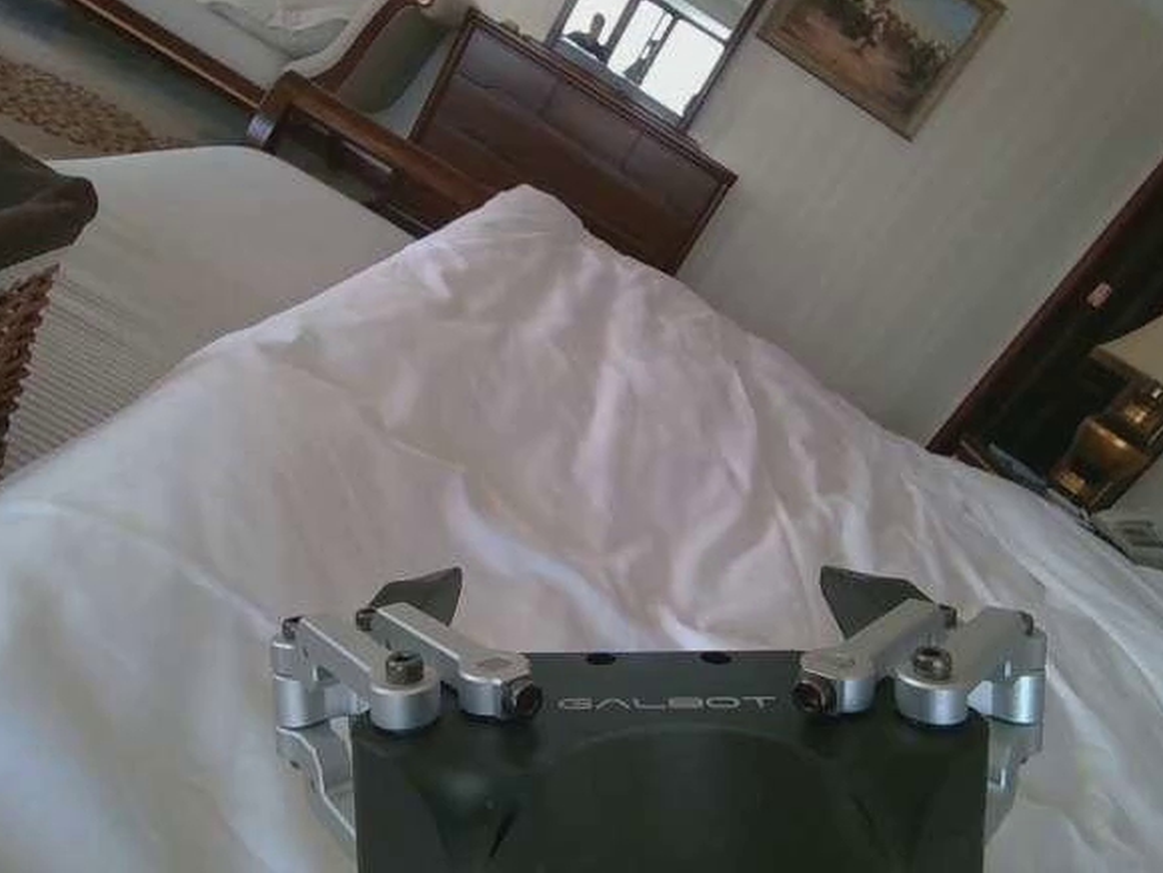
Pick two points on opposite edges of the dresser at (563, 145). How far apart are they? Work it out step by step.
Physical span ≈ 112.1 cm
Opposite edges: (444, 75), (702, 227)
Apparent span = sqrt((702 - 444)^2 + (227 - 75)^2) = 299 px
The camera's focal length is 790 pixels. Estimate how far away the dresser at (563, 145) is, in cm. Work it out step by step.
Depth = focal length * physical span / apparent span = 790 * 112.1 / 299 = 296.2 cm
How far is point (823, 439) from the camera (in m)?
1.207
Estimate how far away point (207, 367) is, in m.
0.436
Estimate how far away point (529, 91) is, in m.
2.916
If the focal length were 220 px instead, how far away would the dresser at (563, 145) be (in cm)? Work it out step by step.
Depth = focal length * physical span / apparent span = 220 * 112.1 / 299 = 82.5 cm
